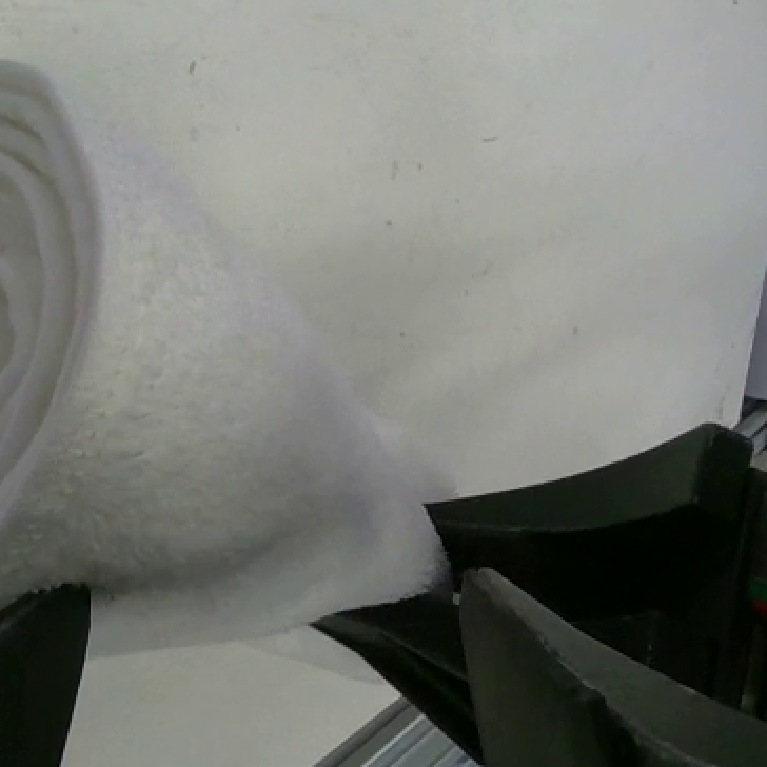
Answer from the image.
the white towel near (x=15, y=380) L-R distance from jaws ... Left: 3.7 cm
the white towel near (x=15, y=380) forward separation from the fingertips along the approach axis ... 0.6 cm
